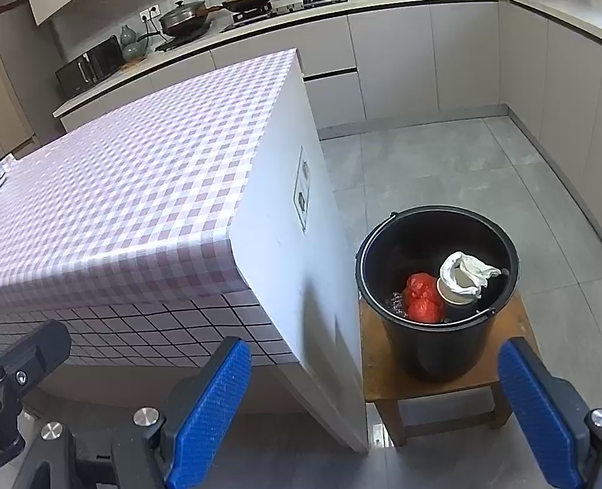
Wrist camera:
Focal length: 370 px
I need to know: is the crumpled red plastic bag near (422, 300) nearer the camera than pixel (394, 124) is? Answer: Yes
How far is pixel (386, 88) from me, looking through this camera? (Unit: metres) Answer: About 1.93 meters
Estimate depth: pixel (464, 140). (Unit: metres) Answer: About 1.86 meters
